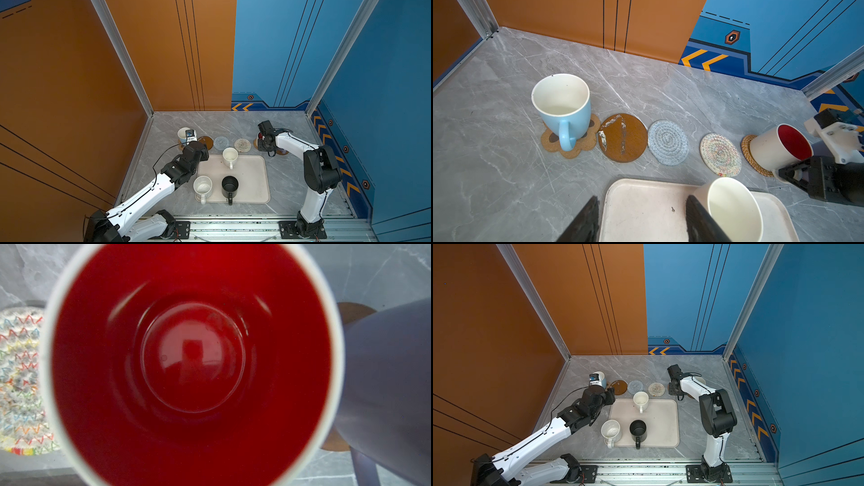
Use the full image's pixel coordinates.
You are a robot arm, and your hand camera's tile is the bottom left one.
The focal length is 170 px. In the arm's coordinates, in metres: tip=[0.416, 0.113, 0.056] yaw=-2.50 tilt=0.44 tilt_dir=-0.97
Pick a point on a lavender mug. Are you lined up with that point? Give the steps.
Lavender mug: pixel (391, 386)
Going straight down, the gripper lands at: (197, 426)
Offset right in the picture ≈ 0.078 m
Offset up in the picture ≈ 0.042 m
Picture right, in the arm's axes = (cos(yaw), sin(yaw)) = (cos(-2.50), sin(-2.50)) = (-0.801, -0.598)
Picture up, in the arm's axes = (-sin(yaw), cos(yaw)) = (0.598, -0.801)
Move = offset right * picture right + offset up * picture up = 0.078 * (-0.801, -0.598) + 0.042 * (0.598, -0.801) = (-0.037, -0.080) m
New position = tip + move = (0.416, 0.113) + (-0.037, -0.080) = (0.379, 0.033) m
Distance to move = sqrt((-0.037)^2 + (-0.080)^2) = 0.088 m
Lined up (within 0.02 m)? 0.088 >= 0.02, so no
